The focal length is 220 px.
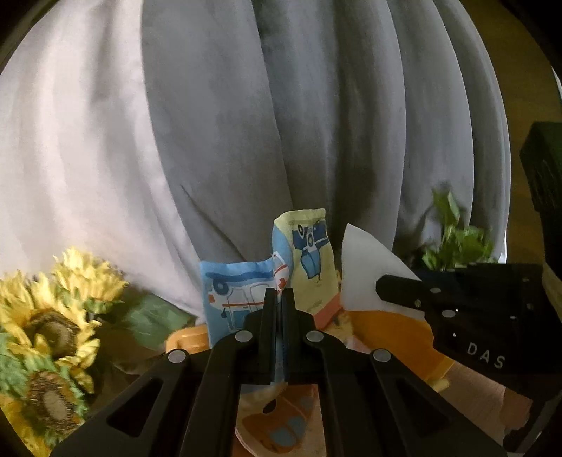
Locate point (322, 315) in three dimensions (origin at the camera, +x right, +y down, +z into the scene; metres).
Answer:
(0.031, 0.054, 0.144)

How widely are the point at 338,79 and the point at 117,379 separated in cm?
47.0

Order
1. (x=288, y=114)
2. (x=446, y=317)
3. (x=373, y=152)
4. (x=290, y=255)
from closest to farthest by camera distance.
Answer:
(x=446, y=317) < (x=290, y=255) < (x=288, y=114) < (x=373, y=152)

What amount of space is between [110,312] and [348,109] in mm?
404

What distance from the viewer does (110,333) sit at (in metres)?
0.166

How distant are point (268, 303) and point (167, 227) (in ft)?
0.690

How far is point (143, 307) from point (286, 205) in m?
0.209

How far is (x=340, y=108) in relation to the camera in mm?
270

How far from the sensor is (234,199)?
22.7 cm

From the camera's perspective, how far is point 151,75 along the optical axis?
182mm

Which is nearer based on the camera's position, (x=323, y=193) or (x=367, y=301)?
(x=367, y=301)

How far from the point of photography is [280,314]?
0.102 m

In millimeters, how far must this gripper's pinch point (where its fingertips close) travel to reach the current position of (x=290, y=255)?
26

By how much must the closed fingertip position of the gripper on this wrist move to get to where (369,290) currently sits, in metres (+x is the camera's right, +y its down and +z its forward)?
(0.065, 0.002, 0.011)

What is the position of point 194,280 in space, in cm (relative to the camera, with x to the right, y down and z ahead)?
(-11.5, 5.8, 27.9)

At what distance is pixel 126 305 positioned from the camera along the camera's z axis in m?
0.199

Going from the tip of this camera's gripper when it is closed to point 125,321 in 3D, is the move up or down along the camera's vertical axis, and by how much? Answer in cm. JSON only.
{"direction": "down", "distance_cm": 5.7}

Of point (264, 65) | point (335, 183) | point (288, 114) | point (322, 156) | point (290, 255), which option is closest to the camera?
point (290, 255)

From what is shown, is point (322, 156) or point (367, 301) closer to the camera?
point (367, 301)

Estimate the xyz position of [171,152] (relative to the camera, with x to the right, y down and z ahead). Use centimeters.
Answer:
(-13.5, -10.9, 23.6)

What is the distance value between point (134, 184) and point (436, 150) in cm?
44.5

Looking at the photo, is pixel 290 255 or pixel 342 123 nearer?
pixel 290 255

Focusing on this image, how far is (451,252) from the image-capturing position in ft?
0.851

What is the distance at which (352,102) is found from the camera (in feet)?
0.811

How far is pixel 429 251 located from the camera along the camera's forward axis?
0.303 m

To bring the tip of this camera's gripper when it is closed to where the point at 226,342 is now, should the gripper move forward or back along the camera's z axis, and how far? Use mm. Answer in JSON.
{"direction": "back", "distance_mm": 56}

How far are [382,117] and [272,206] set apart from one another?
0.177 meters
